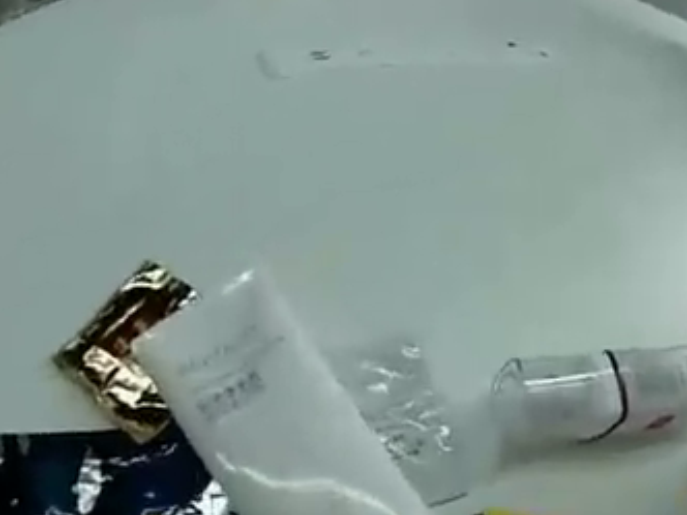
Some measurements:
depth excess of the spot at <332, 214> over the spot at <77, 487>: 9.1 cm
closer one (the spot at <642, 480>, the spot at <462, 143>): the spot at <642, 480>
depth order the spot at <327, 460> vs the spot at <520, 195> - farther: the spot at <520, 195>
camera-to-spot at <125, 143> distance: 25.2 cm
